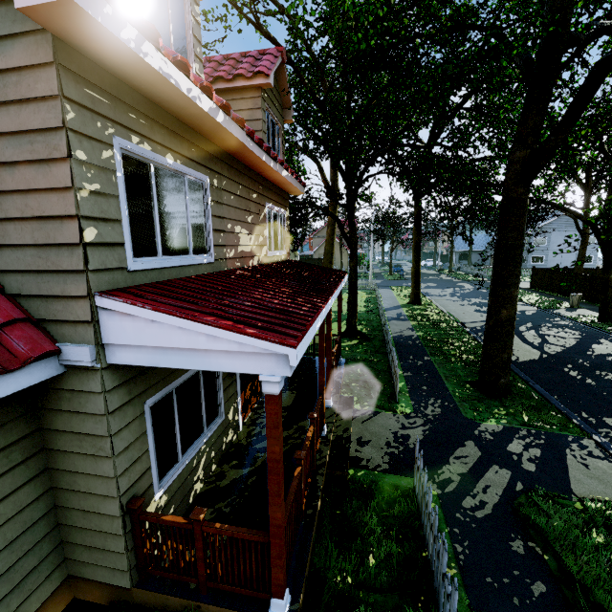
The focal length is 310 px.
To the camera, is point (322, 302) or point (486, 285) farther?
point (486, 285)

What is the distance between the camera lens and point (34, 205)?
2.89 meters

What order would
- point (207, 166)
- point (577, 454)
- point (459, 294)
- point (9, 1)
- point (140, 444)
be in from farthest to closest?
point (459, 294) > point (577, 454) > point (207, 166) > point (140, 444) > point (9, 1)

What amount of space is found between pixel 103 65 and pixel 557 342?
725 inches

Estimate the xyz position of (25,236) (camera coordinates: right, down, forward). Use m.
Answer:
(-2.72, -0.67, 2.97)

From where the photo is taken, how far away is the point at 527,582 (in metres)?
4.09

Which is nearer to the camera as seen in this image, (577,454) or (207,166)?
(207,166)

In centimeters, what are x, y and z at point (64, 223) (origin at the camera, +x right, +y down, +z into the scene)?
(-226, -78, 287)

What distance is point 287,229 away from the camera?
10.2 m

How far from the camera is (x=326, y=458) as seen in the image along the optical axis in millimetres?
5809

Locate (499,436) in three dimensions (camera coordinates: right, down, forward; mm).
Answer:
(4588, 3093, 7250)

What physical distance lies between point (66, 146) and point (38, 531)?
161 inches

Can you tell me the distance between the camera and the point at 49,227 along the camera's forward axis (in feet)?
9.53

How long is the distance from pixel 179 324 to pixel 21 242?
178 centimetres

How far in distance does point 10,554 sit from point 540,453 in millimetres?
8918

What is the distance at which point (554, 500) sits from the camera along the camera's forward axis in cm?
544

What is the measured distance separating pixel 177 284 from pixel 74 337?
127 cm

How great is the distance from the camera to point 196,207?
486 centimetres

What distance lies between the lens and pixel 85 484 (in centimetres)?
345

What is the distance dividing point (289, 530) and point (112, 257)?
378 centimetres

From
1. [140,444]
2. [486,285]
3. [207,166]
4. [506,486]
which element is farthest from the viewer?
[486,285]

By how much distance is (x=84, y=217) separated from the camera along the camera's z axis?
2.89m

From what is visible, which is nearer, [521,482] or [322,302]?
[322,302]
